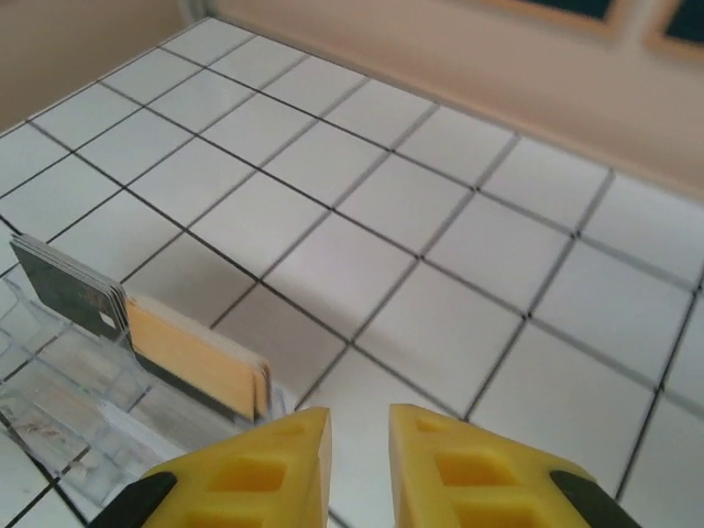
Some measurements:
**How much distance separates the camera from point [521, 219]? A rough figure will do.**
Approximately 40 centimeters.

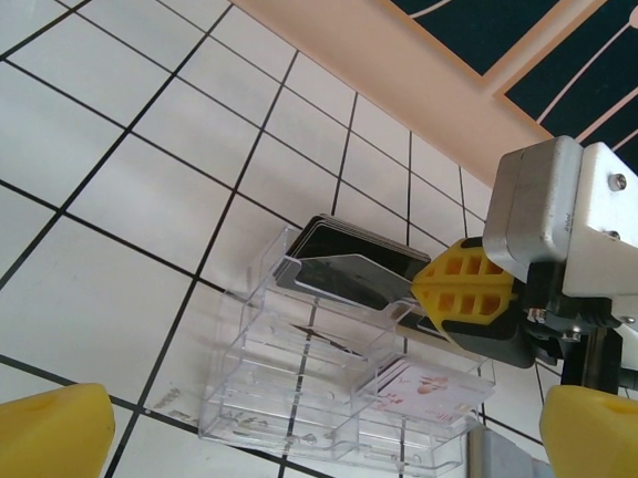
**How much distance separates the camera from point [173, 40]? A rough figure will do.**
Approximately 45 centimeters.

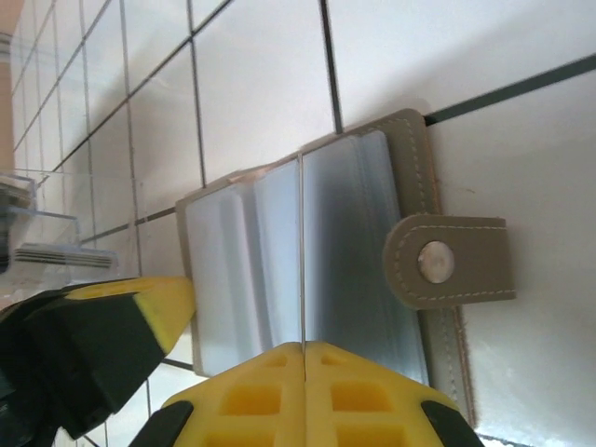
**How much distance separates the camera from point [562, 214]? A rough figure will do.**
Approximately 9 centimeters.

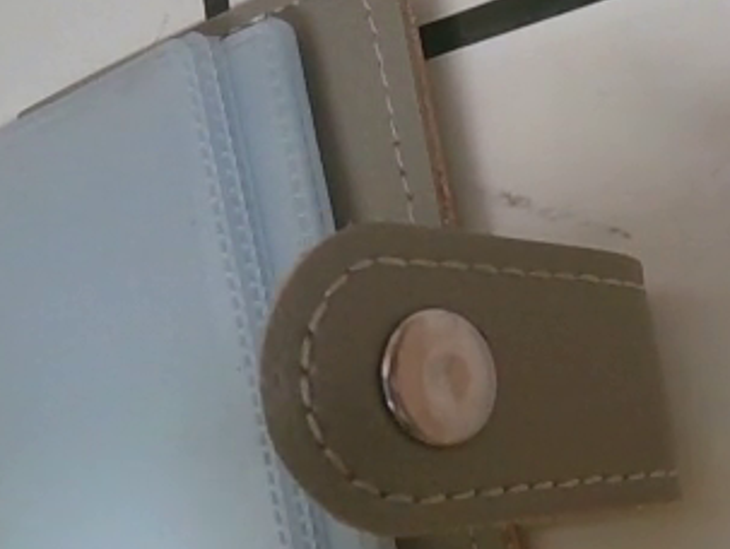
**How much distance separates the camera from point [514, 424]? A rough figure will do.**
Approximately 7 centimeters.

